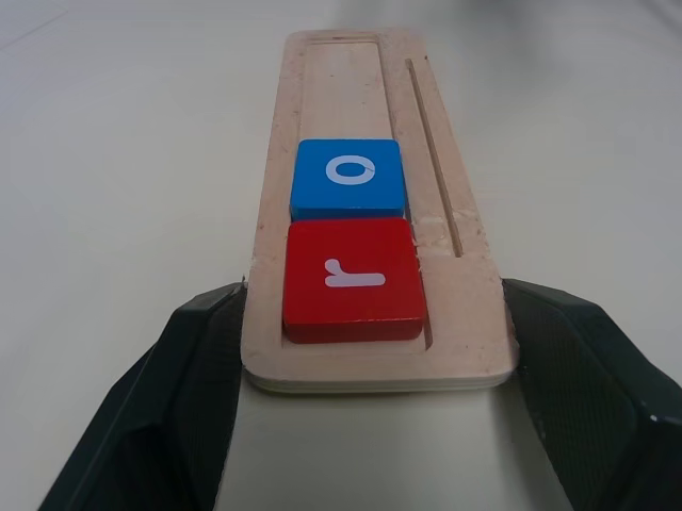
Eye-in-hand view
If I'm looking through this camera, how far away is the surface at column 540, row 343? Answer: 8.1 centimeters
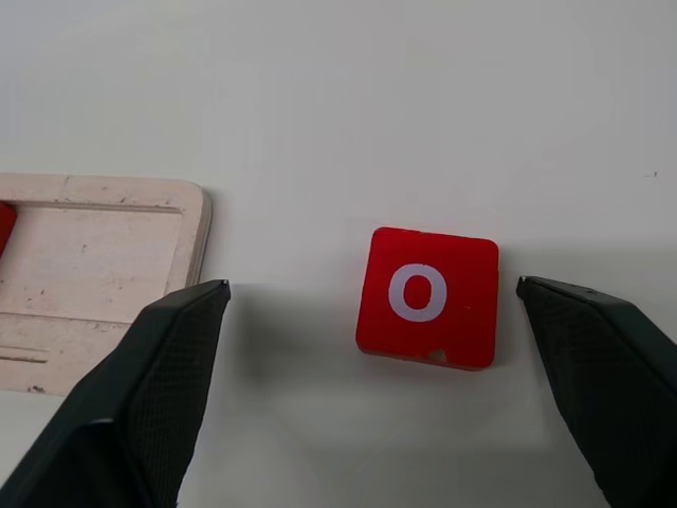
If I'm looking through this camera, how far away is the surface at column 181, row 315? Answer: 7.2 centimeters
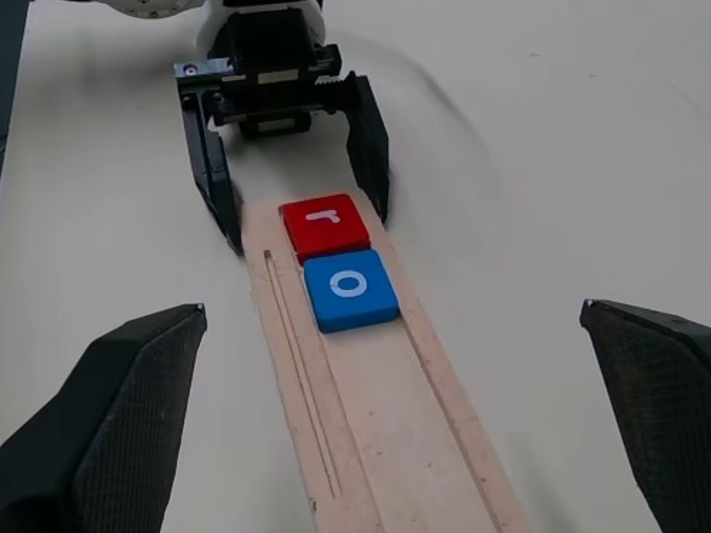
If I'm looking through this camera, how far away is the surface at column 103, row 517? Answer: 6.1 centimeters
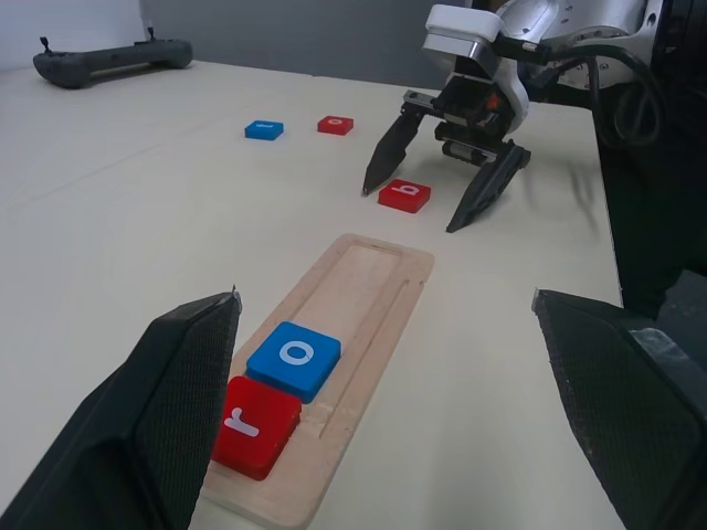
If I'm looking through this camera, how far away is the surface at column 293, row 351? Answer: 15.5 centimeters
